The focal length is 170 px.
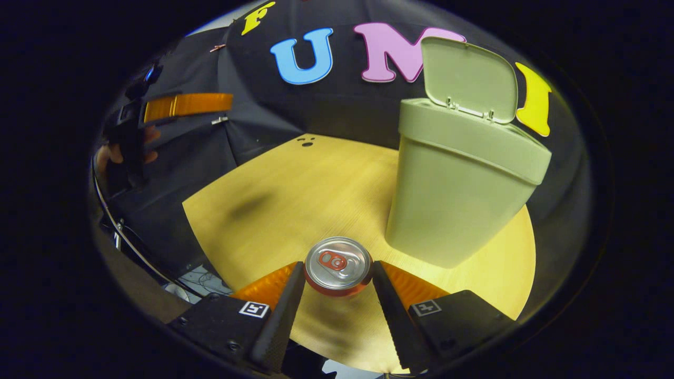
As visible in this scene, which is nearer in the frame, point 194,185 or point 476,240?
point 476,240

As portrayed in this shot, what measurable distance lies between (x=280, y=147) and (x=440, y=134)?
72.9cm

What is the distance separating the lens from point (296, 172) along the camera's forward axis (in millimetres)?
545

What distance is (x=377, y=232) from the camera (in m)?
0.340

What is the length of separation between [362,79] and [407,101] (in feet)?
1.337

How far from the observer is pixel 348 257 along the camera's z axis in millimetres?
126

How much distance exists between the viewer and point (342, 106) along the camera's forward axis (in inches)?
22.58

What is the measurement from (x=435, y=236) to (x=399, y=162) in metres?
0.145

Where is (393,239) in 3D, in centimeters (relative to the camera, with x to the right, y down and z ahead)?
(10.6, 9.5, 29.5)

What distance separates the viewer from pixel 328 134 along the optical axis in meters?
0.764

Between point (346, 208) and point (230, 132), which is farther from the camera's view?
point (230, 132)

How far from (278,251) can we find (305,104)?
2.202 feet

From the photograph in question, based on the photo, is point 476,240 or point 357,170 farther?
point 357,170

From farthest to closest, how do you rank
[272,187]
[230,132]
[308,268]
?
[230,132] > [272,187] > [308,268]

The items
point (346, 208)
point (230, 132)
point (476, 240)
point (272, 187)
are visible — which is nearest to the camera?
point (476, 240)

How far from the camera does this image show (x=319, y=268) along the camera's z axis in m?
0.118

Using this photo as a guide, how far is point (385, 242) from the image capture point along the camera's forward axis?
31.9cm

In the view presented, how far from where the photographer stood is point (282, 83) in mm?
563

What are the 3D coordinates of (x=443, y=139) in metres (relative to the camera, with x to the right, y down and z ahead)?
(0.111, -0.066, 0.141)

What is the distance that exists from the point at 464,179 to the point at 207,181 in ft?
3.927

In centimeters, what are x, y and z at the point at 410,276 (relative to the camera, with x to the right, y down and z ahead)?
(5.7, 7.1, 10.8)

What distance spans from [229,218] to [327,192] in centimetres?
28.3

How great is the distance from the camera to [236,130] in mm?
771
